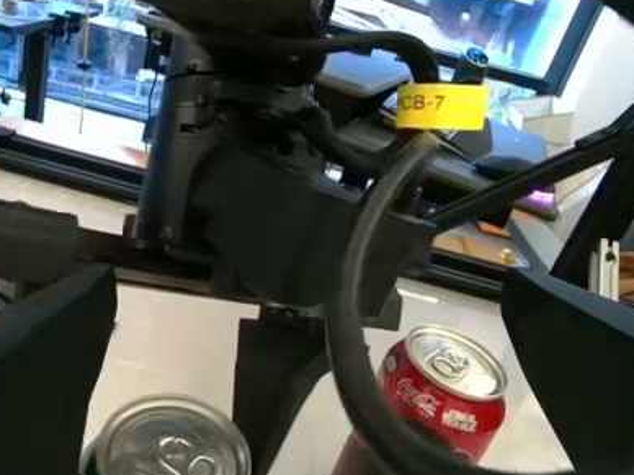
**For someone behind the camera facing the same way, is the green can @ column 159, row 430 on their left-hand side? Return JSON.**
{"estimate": "yes"}

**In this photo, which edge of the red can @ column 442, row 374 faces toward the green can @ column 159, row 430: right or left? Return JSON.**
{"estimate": "left"}

